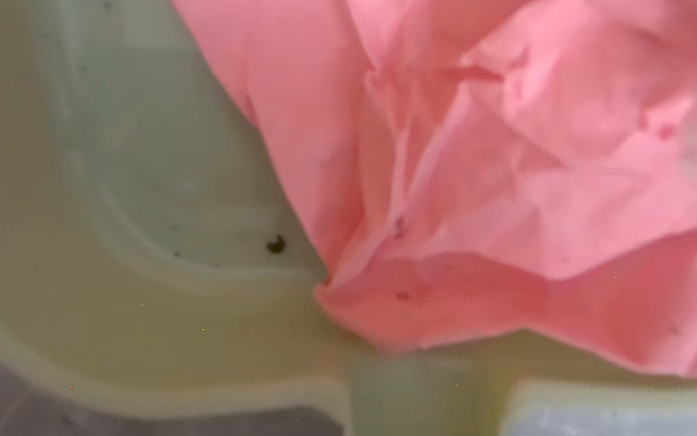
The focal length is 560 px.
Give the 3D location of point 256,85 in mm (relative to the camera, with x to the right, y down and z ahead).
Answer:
(-12, -17, 80)

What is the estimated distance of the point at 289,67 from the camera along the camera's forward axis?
0.258 feet

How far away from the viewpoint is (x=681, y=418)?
4.11 inches

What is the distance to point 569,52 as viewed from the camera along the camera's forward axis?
0.059 metres

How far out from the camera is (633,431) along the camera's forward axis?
0.106 m

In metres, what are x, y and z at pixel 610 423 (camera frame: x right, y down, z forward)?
(0.051, 0.037, 0.105)

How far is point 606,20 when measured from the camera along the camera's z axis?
0.057 metres

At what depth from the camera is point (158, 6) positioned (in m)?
0.088

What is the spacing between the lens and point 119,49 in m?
0.091

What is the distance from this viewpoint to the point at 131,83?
0.092 m

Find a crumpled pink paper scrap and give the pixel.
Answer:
(460,46)
